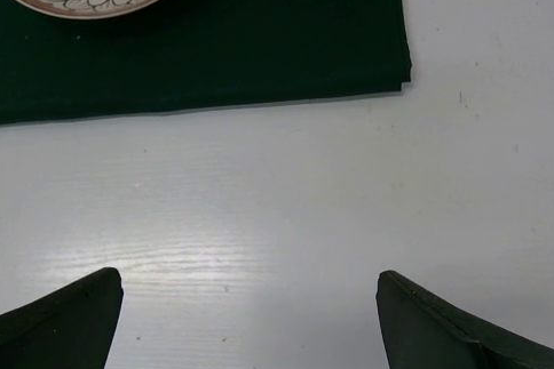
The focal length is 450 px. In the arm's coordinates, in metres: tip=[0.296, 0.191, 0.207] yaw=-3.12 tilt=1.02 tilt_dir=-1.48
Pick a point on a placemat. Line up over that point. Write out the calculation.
Placemat: pixel (266, 26)
Spot straight below the gripper: (288, 284)
Gap right in the picture ≈ -0.015 m
Gap up in the picture ≈ 0.201 m
Picture right, in the arm's axes = (cos(yaw), sin(yaw)) = (cos(-3.12), sin(-3.12)) = (-1.000, -0.022)
Picture up, in the arm's axes = (-sin(yaw), cos(yaw)) = (0.022, -1.000)
Move = gap right · picture right + gap up · picture up = -0.015 · (-1.000, -0.022) + 0.201 · (0.022, -1.000) = (0.019, -0.201) m
Target = tip + move = (0.296, 0.191) + (0.019, -0.201) = (0.315, -0.010) m
Length of the move = √(0.019² + (-0.201)²) = 0.202 m
Lined up before the move (within 0.02 m)? 0.202 ≥ 0.02, so no
